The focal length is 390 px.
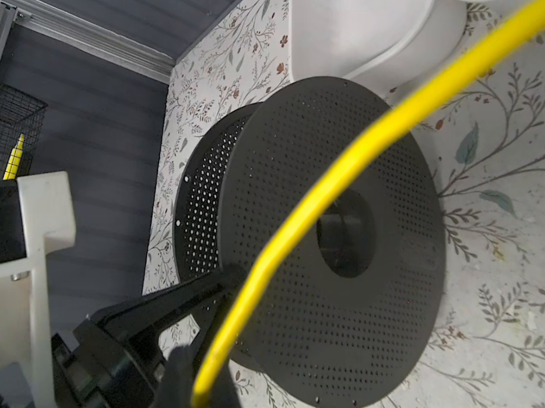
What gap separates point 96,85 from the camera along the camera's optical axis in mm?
800

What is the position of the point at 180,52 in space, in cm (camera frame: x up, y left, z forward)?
(34.4, 22.3, 89.0)

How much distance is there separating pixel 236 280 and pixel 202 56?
0.637 metres

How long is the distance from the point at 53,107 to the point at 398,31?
0.666 m

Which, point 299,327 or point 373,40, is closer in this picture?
point 299,327

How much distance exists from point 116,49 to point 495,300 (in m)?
0.820

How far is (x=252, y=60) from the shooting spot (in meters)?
0.604

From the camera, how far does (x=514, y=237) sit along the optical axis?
12.11 inches

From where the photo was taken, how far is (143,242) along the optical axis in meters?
0.828

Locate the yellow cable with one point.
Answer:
[447, 78]

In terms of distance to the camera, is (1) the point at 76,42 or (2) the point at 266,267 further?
(1) the point at 76,42

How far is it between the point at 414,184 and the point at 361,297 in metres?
0.095

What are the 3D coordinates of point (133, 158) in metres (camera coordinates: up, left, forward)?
(0.095, 0.315, 0.837)

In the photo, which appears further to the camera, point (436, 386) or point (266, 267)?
point (436, 386)

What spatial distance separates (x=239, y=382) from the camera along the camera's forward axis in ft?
1.638

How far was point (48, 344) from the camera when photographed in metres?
0.146

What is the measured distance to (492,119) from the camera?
12.94 inches

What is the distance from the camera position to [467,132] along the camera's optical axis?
0.340m
